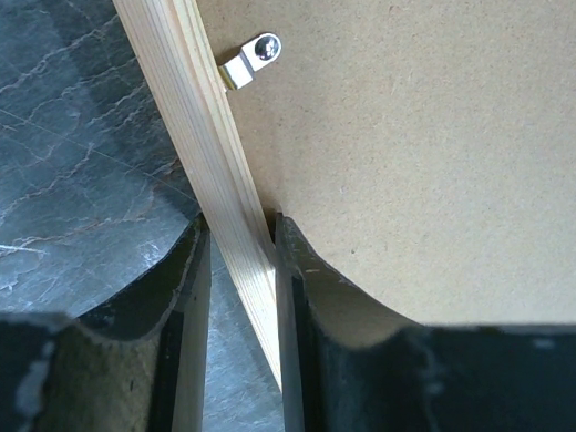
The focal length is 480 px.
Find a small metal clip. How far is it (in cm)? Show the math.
Location: (260, 50)
Edge pixels: (225, 83), (276, 36)
Size in the image = √((276 − 225)² + (83 − 36)²) = 69 px
Real size ≈ 1.8 cm
Depth = focal length × real size ÷ size in the image = 480 × 1.8 ÷ 69 = 12.5 cm
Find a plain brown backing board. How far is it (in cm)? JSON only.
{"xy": [472, 116], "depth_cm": 16.8}
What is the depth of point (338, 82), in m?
0.14
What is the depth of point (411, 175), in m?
0.18
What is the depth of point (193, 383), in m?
0.10
